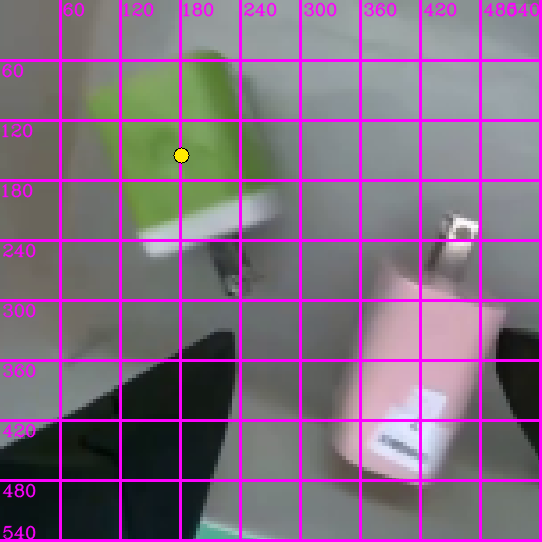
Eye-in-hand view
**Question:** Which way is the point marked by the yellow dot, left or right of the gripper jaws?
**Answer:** Aligning the TCP with the point marked by the yellow dot requires a shift to the left.

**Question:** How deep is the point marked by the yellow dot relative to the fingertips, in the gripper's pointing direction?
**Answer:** The forward distance from the fingertips along the approach axis to the point marked by the yellow dot is 0.5 inches.

